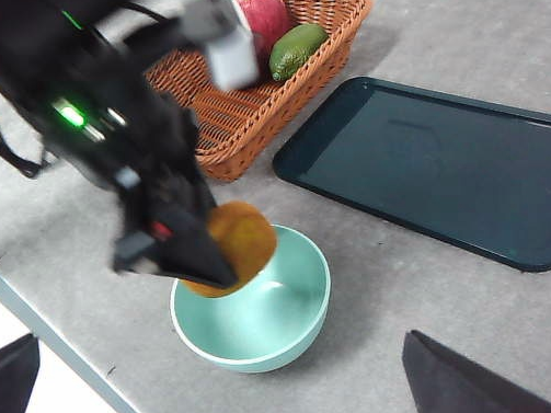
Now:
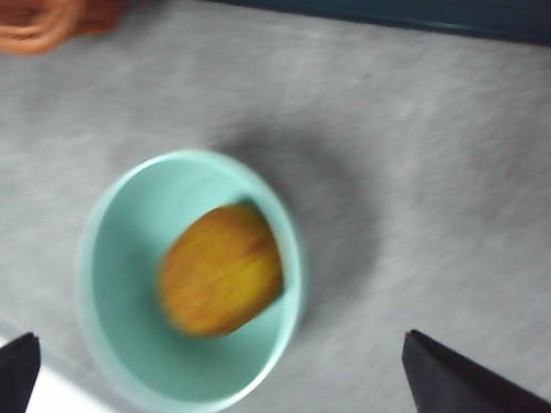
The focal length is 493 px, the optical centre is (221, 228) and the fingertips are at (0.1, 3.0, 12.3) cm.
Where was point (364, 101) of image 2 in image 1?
[376, 254]
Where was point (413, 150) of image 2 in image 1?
[399, 286]
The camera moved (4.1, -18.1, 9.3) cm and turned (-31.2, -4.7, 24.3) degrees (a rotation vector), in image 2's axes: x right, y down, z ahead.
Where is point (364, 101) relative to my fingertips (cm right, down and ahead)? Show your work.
In image 1: (376, 254)
Lens distortion: small
With the camera's turn undone = (376, 254) rotated by (31.2, 4.7, -24.3) degrees = (385, -128)
Disparity in y = -128 - 101 = -229 px
Pixels from centre = -128 - 228 = -356 px
Depth = (focal length · move down - pixels from centre · move ahead) / disparity = (493 · (-18.1) - (-356) · 9.3) / (-229) = (-8923.3 - (-3310.8)) / (-229) = -5612.5 / (-229) = 24.5 cm
Right of the camera = (x - centre x) · depth / focal length = (364 - 221) · 24.5 / 493 = 7.1 cm
Down from the camera = (y - centre y) · depth / focal length = (101 - 228) · 24.5 / 493 = -6.3 cm
Offset = (right, down, depth) - fingertips = (7.1, -6.3, 24.5) - (0.1, 3.0, 12.3) = (7.0, -9.3, 12.2) cm
Between the fingers? no
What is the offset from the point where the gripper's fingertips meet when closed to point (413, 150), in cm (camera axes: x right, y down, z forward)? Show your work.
In image 1: (399, 286)
Lens distortion: small
With the camera's turn undone = (399, 286) rotated by (31.2, 4.7, -24.3) degrees = (421, -100)
Disparity in y = -100 - 150 = -250 px
Pixels from centre = -100 - 228 = -328 px
Depth = (focal length · move down - pixels from centre · move ahead) / disparity = (493 · (-18.1) - (-328) · 9.3) / (-250) = (-8923.3 - (-3050.4)) / (-250) = -5872.9 / (-250) = 23.5 cm
Right of the camera = (x - centre x) · depth / focal length = (413 - 221) · 23.5 / 493 = 9.2 cm
Down from the camera = (y - centre y) · depth / focal length = (150 - 228) · 23.5 / 493 = -3.7 cm
Offset = (right, down, depth) - fingertips = (9.2, -3.7, 23.5) - (0.1, 3.0, 12.3) = (9.1, -6.7, 11.2) cm
Between the fingers? no
